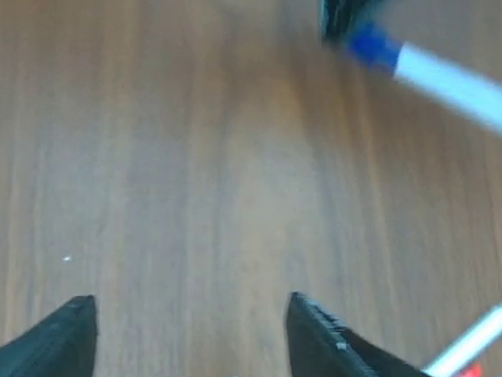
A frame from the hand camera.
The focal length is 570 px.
the slim white pen at (x=495, y=324) offset from fingertips along pointing direction: 7.1 cm.
